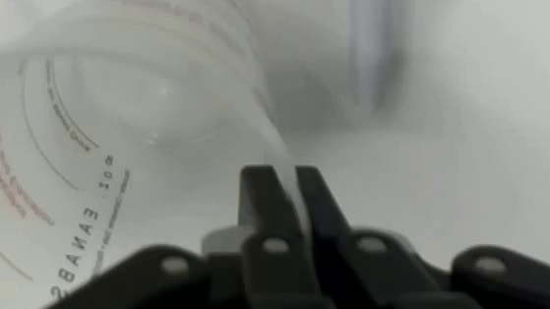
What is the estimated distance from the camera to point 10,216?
0.197 metres

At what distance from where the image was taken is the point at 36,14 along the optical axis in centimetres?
24.9

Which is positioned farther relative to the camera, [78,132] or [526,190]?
[526,190]

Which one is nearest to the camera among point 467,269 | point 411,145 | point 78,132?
point 467,269

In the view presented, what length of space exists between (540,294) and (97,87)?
0.174 metres

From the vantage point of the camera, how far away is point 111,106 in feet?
0.844

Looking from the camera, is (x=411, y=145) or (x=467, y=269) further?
(x=411, y=145)

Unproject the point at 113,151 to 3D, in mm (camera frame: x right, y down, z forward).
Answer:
(-57, -1, 249)

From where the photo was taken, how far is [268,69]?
0.257 m

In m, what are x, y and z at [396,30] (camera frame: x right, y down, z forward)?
(0.039, -0.042, 0.250)

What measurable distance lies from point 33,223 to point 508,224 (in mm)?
171

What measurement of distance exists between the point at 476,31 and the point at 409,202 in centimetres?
6.6

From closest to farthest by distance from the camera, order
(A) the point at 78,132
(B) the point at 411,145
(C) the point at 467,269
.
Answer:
1. (C) the point at 467,269
2. (A) the point at 78,132
3. (B) the point at 411,145

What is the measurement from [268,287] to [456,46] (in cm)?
16.0

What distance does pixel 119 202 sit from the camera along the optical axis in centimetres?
23.5

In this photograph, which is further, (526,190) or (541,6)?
(526,190)

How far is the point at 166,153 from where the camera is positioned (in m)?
0.262

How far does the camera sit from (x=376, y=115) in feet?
0.865

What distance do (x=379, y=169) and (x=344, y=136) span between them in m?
0.018

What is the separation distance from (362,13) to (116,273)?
0.497 feet

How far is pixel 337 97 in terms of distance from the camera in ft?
0.857

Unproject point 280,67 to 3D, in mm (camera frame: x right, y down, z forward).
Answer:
(2, -31, 257)

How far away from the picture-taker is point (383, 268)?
0.126 m
